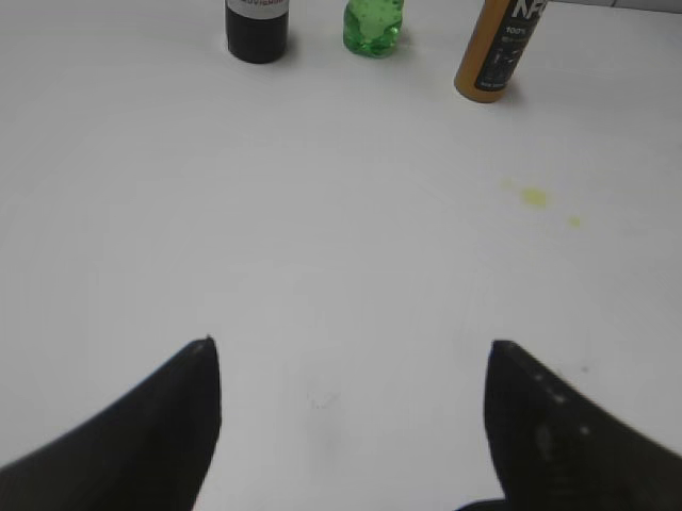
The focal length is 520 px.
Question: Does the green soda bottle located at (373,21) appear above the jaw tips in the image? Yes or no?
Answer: Yes.

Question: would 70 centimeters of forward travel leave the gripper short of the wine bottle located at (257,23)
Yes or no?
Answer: no

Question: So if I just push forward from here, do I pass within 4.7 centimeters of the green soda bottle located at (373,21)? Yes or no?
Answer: no

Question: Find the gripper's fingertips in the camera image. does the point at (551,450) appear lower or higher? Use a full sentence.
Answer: In the camera image, the point at (551,450) appears lower than the gripper's fingertips.

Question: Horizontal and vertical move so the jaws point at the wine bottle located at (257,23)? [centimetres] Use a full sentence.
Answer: Depth aside, aligning with the wine bottle located at (257,23) needs a move of 8.2 centimeters to the left and 8.9 centimeters up.

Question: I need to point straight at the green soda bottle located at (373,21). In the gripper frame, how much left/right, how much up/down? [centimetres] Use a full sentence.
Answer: Aligning the claw with the green soda bottle located at (373,21) in the gripper's own frame takes 2.3 centimeters to the right and 9.2 centimeters up.

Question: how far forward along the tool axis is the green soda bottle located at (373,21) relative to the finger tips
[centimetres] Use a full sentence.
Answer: The fingertips would draw level with the green soda bottle located at (373,21) after a forward move of 43.5 centimeters.

